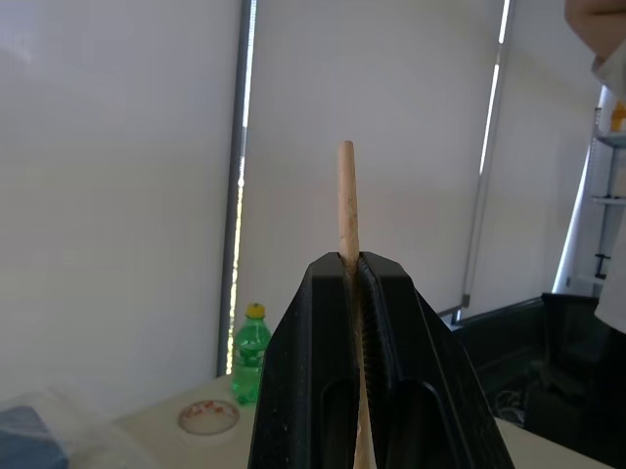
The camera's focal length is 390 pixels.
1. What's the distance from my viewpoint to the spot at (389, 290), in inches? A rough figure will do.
About 3in.
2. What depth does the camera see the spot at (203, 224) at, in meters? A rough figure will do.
About 0.79m.
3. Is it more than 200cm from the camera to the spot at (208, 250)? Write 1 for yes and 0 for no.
0
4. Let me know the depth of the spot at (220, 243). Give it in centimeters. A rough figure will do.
About 82cm.
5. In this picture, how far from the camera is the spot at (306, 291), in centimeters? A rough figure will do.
About 7cm.
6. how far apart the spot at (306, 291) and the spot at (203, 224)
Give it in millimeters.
About 750mm.
